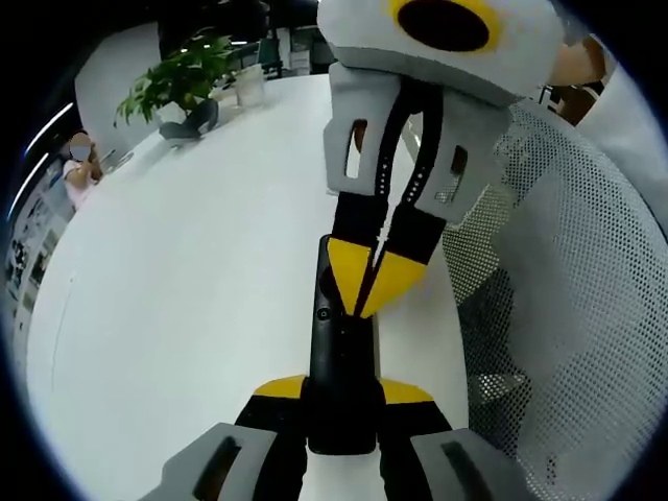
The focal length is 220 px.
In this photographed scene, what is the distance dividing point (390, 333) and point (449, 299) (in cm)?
5.8

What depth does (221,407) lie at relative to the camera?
11.3cm

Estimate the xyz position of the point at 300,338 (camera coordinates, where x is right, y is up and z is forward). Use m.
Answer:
(-0.031, -0.049, 0.146)

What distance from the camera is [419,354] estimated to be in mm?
140

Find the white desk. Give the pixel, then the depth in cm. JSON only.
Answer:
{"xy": [177, 282], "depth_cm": 16.7}

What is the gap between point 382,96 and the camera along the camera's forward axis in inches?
2.99

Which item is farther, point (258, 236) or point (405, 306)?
point (258, 236)

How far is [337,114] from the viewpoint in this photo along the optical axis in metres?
0.09

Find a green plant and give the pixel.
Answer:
[183, 73]

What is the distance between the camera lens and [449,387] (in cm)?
12.5

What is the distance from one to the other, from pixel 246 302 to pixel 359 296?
3.57 inches

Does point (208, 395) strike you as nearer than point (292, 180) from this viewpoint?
Yes

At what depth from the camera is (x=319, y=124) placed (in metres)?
0.36

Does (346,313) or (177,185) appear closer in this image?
(346,313)

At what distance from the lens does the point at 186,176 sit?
274 mm

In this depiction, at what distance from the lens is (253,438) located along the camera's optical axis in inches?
2.02

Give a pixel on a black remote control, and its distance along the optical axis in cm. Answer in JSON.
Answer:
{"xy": [336, 355], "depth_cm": 13.5}

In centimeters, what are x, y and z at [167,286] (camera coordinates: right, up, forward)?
(-17.4, -1.8, 16.4)

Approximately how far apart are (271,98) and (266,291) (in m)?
0.72

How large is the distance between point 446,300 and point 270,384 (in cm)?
14.0
